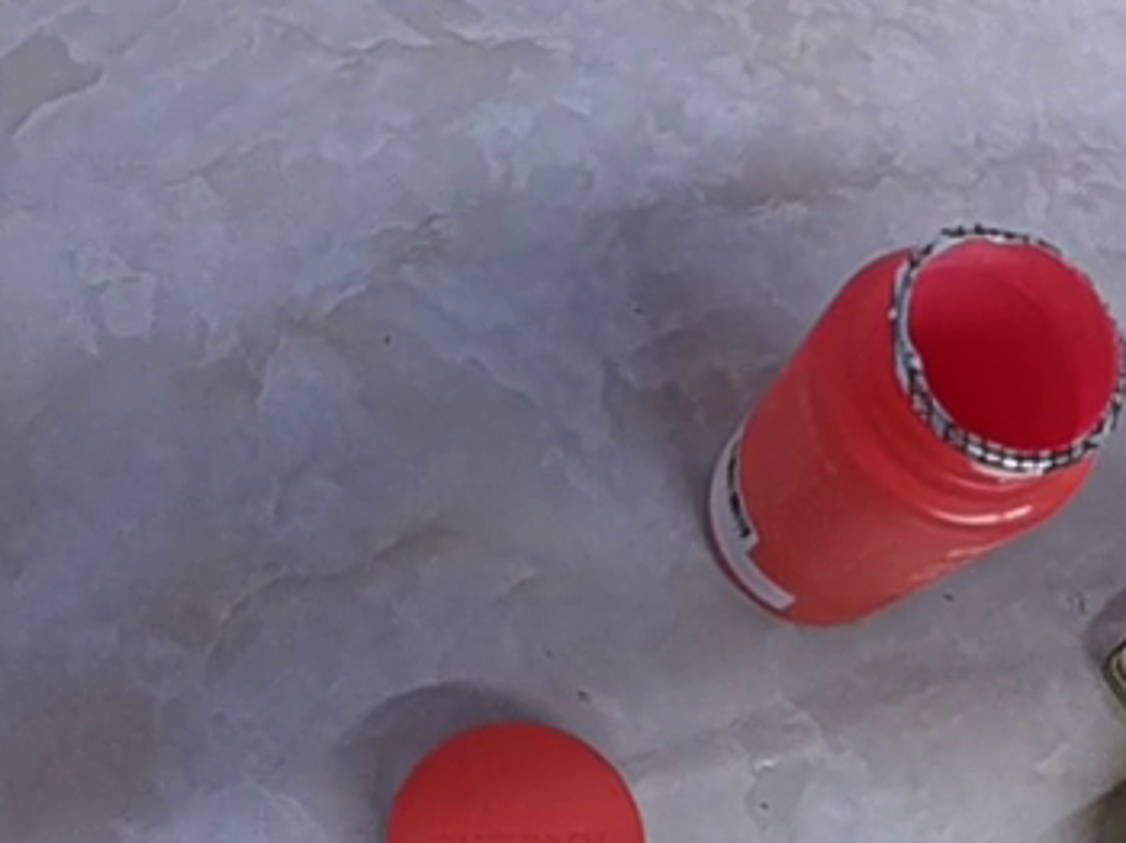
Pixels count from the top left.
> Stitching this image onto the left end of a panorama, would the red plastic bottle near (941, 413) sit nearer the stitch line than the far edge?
yes
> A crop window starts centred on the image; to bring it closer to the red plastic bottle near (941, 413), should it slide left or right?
right
